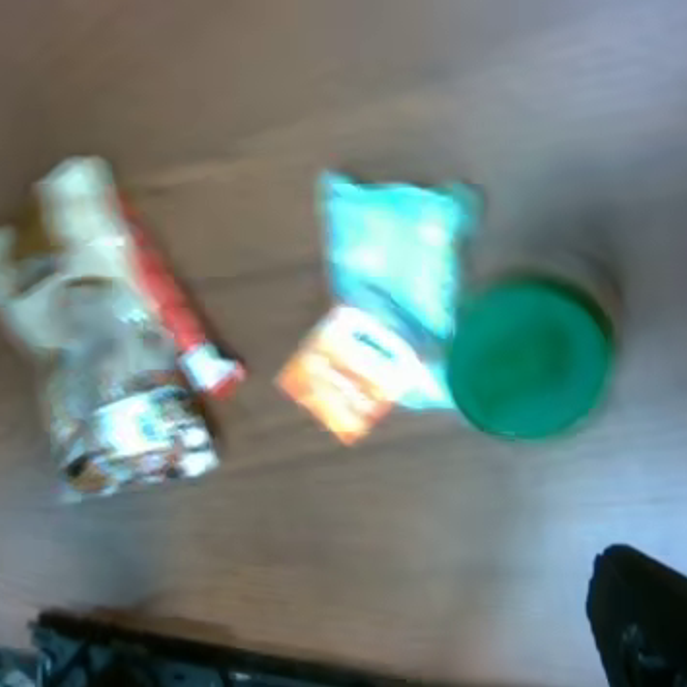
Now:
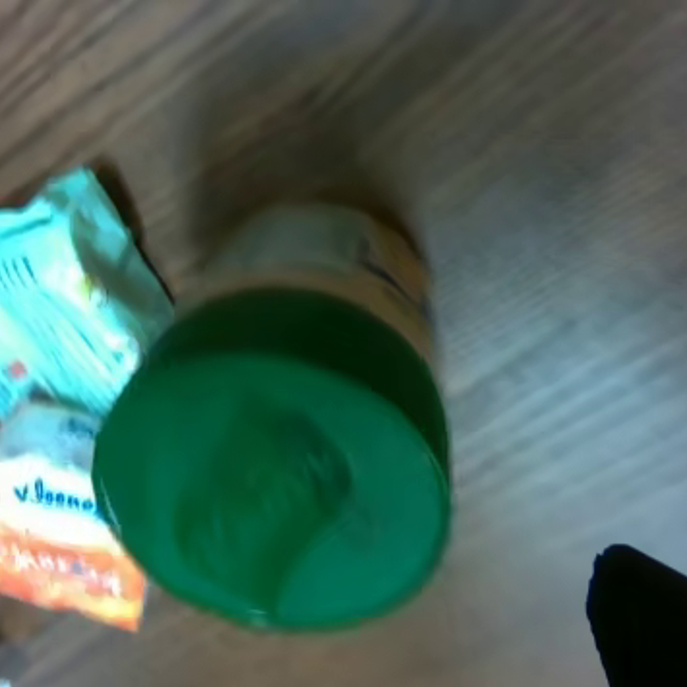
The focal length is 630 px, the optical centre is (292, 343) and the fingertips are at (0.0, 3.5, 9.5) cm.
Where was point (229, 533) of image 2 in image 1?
[494, 370]
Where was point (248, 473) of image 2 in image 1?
[522, 348]
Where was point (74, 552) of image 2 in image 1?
[356, 376]
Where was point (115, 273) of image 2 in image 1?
[464, 245]
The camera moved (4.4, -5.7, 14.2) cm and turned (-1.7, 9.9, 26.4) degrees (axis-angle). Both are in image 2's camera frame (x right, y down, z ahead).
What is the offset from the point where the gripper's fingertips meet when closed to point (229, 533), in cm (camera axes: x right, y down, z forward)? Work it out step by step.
In image 1: (494, 370)
Lens distortion: small
Without the rotation = (494, 370) rotated by (1.7, -9.9, -26.4) degrees = (370, 286)
Disparity in y = 286 − 533 = -247 px
Pixels from centre = 286 − 343 = -57 px
Depth = (focal length × move down − pixels from centre × move ahead) ÷ disparity = (630 × (-5.7) − (-57) × 14.2) ÷ (-247) = (-3591 − (-809.4)) ÷ (-247) = -2781.6 ÷ (-247) = 11.3 cm
Right of the camera = (x − centre x) × depth ÷ focal length = (229 − 292) × 11.3 ÷ 630 = -1.1 cm
Down from the camera = (y − centre y) × depth ÷ focal length = (533 − 343) × 11.3 ÷ 630 = 3.4 cm
From the fingertips = (right, down, depth) − fingertips = (-1.1, 3.4, 11.3) − (0.0, 3.5, 9.5) = (-1.1, -0.1, 1.8) cm
Between the fingers? no
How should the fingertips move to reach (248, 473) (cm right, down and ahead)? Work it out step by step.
In image 1: (522, 348)
Lens distortion: small
Without the rotation = (522, 348) rotated by (1.7, -9.9, -26.4) degrees = (384, 256)
Disparity in y = 256 − 473 = -217 px
Pixels from centre = 256 − 343 = -87 px
Depth = (focal length × move down − pixels from centre × move ahead) ÷ disparity = (630 × (-5.7) − (-87) × 14.2) ÷ (-217) = (-3591 − (-1235.4)) ÷ (-217) = -2355.6 ÷ (-217) = 10.9 cm
Right of the camera = (x − centre x) × depth ÷ focal length = (248 − 292) × 10.9 ÷ 630 = -0.8 cm
Down from the camera = (y − centre y) × depth ÷ focal length = (473 − 343) × 10.9 ÷ 630 = 2.2 cm
From the fingertips = (right, down, depth) − fingertips = (-0.8, 2.2, 10.9) − (0.0, 3.5, 9.5) = (-0.8, -1.3, 1.4) cm
Between the fingers? no
